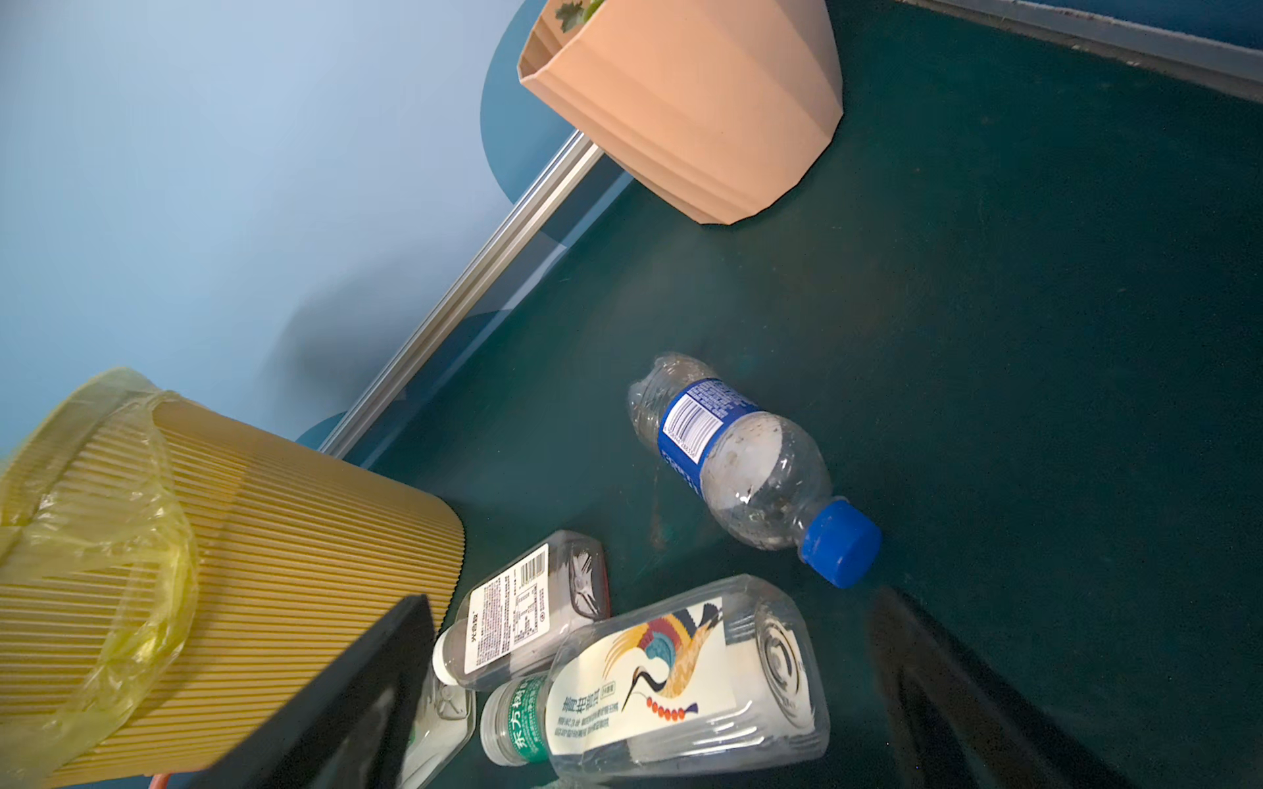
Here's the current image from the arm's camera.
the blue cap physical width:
1.2in
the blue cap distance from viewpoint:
7.1in
